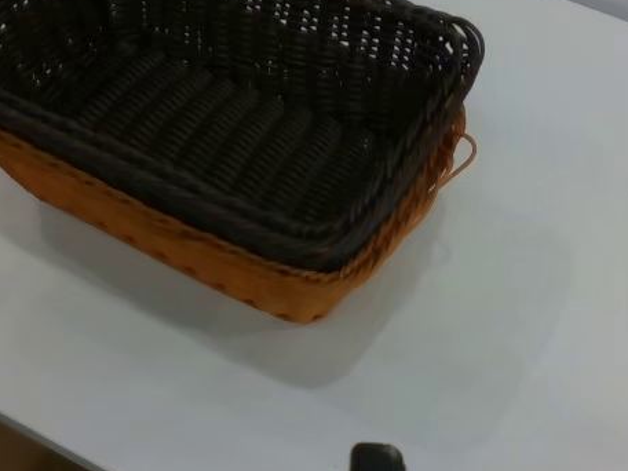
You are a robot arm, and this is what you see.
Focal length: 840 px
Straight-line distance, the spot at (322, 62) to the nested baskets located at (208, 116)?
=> 0.095 m
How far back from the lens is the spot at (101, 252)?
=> 0.577 m
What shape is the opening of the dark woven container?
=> It is a rectangle with rounded corners.
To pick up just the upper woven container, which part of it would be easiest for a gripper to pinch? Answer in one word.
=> Rim
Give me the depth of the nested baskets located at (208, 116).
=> 0.621 m
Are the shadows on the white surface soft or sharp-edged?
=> The shadows are soft, with blurry edges.
